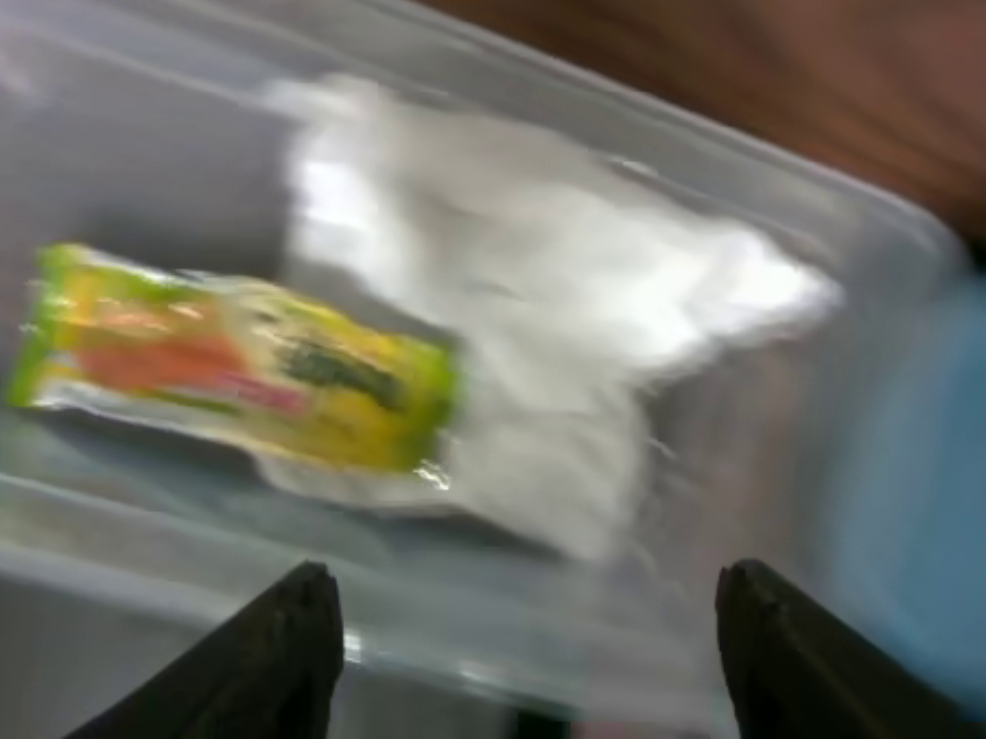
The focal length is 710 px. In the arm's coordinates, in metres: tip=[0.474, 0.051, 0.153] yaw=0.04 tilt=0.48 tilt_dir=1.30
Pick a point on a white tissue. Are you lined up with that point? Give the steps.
White tissue: pixel (593, 287)
Where the gripper would land: (453, 454)
Offset right in the picture ≈ 0.043 m
Offset up in the picture ≈ 0.053 m
Picture right, in the arm's axes = (cos(yaw), sin(yaw)) = (cos(0.04), sin(0.04)) = (0.999, 0.040)
Picture up, in the arm's axes = (-sin(yaw), cos(yaw)) = (-0.040, 0.999)
Move = offset right × picture right + offset up × picture up = 0.043 × (0.999, 0.040) + 0.053 × (-0.040, 0.999) = (0.041, 0.055) m
Goal = tip + move = (0.474, 0.051) + (0.041, 0.055) = (0.515, 0.106) m
Distance to move = √(0.041² + 0.055²) = 0.069 m
Lined up (within 0.02 m)? 0.069 ≥ 0.02, so no
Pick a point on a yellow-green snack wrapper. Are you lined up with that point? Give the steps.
Yellow-green snack wrapper: pixel (215, 357)
Where the gripper would land: (453, 454)
Offset right in the picture ≈ -0.073 m
Offset up in the picture ≈ 0.029 m
Picture right, in the arm's axes = (cos(yaw), sin(yaw)) = (cos(0.04), sin(0.04)) = (0.999, 0.040)
Picture up, in the arm's axes = (-sin(yaw), cos(yaw)) = (-0.040, 0.999)
Move = offset right × picture right + offset up × picture up = -0.073 × (0.999, 0.040) + 0.029 × (-0.040, 0.999) = (-0.074, 0.026) m
Goal = tip + move = (0.474, 0.051) + (-0.074, 0.026) = (0.400, 0.077) m
Distance to move = √((-0.074)² + 0.026²) = 0.078 m
Lined up (within 0.02 m)? 0.078 ≥ 0.02, so no
